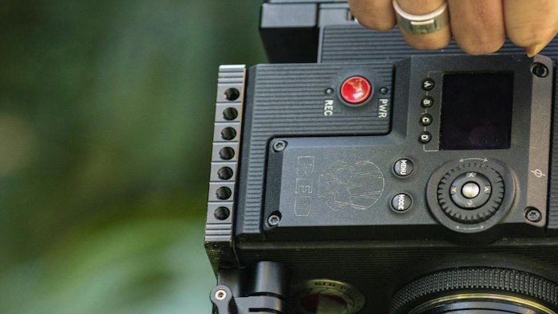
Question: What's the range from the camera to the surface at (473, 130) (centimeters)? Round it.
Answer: 89

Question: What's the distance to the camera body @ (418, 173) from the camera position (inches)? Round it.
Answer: 35

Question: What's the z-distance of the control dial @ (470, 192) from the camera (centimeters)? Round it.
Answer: 88

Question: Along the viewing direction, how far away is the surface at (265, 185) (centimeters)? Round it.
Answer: 90

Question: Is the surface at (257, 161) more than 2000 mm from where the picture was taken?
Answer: nope

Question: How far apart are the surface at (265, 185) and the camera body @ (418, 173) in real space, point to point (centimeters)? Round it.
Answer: 7

